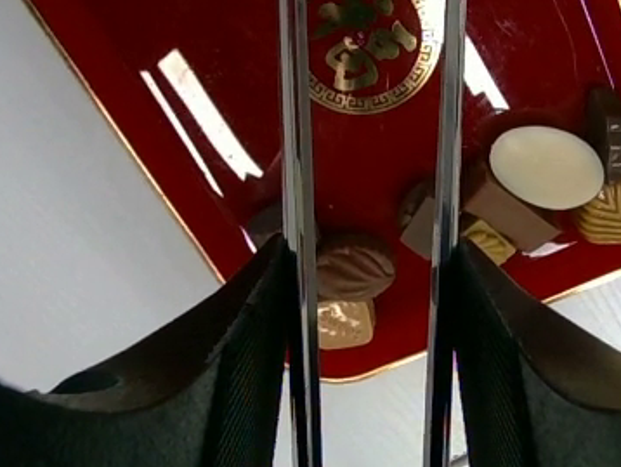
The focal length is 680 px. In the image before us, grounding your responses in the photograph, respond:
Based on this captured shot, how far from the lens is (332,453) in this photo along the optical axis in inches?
12.79

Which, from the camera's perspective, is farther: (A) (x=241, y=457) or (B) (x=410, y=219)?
(B) (x=410, y=219)

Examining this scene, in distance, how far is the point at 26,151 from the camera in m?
0.259

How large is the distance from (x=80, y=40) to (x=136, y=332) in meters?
0.127

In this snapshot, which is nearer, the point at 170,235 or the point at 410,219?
the point at 410,219

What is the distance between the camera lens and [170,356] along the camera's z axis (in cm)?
8.7

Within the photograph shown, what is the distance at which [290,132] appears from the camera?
9.66 inches

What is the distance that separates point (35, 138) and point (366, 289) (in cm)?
13.3

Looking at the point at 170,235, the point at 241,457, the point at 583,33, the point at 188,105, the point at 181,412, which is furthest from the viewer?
the point at 170,235

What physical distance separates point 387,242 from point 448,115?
0.184ft

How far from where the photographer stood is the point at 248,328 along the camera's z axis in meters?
0.097

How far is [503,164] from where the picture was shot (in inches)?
9.02

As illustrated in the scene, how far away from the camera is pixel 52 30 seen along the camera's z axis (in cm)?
21.6

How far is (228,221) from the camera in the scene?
0.265 metres

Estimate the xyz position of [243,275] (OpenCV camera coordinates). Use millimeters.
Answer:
(-12, 7, 123)

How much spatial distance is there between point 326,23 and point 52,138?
0.358ft

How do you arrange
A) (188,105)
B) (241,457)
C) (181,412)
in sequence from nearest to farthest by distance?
1. (181,412)
2. (241,457)
3. (188,105)

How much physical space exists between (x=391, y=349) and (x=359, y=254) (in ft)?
0.162

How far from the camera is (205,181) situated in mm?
258

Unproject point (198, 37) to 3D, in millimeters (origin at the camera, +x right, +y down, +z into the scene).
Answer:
(-38, -67, 232)

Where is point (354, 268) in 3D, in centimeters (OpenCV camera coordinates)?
(1.7, 1.2, 25.1)

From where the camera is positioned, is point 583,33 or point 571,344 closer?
point 571,344

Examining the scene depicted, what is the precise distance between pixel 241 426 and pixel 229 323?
0.019 metres
